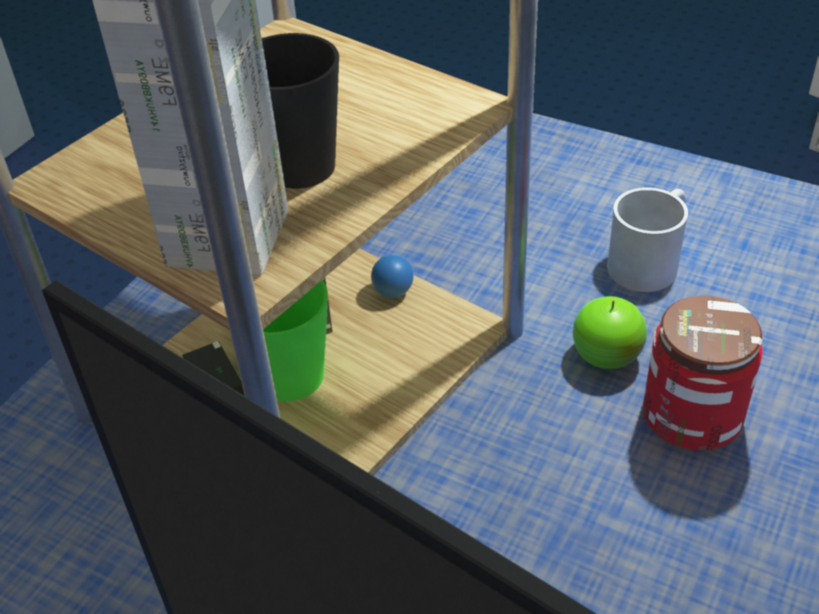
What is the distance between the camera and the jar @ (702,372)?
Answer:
85.4 cm.
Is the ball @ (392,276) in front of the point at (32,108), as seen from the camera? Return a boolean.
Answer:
True
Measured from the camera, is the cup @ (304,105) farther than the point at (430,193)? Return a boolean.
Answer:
False
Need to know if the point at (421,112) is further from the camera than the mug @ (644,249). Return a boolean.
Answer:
False
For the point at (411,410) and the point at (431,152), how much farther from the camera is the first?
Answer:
14.5 cm.
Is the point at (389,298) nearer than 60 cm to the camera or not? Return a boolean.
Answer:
False
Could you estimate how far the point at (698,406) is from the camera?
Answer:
87.7 cm.
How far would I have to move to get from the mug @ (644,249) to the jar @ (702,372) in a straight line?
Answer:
20.8 cm.
